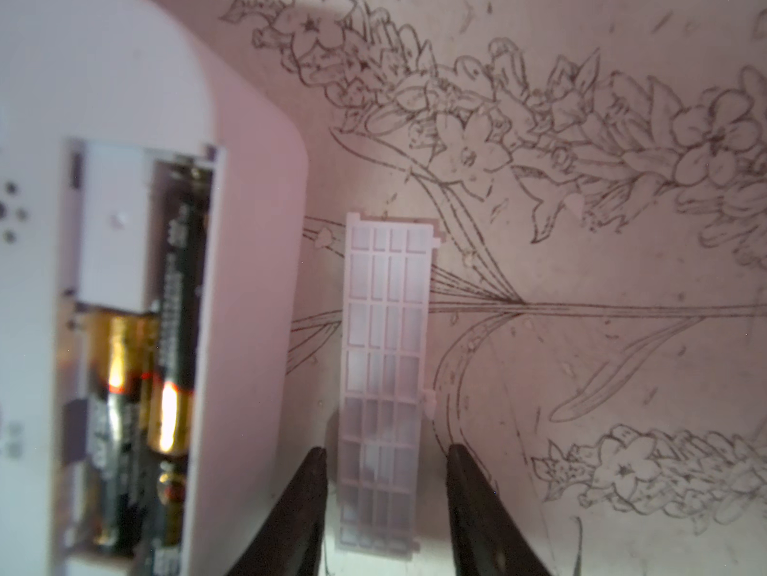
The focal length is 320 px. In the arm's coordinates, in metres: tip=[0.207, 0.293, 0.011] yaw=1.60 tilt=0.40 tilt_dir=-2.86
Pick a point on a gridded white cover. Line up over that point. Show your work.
Gridded white cover: at (389, 248)
Spot straight below the gripper: (388, 462)
Offset right in the image ≈ 0.001 m
Offset up in the image ≈ 0.059 m
Image right, in the arm's axes = (cos(yaw), sin(yaw)) = (cos(1.60), sin(1.60)) = (-0.029, 1.000)
Image up, in the arm's axes = (-sin(yaw), cos(yaw)) = (-1.000, -0.029)
Move = offset right · image right + offset up · image up = 0.001 · (-0.029, 1.000) + 0.059 · (-1.000, -0.029) = (-0.059, -0.001) m
Goal = tip + move = (0.207, 0.293) + (-0.059, -0.001) = (0.148, 0.292) m
Length of the move = √((-0.059)² + (-0.001)²) = 0.059 m
Lined up before moving (within 0.02 m)? 0.059 ≥ 0.02, so no
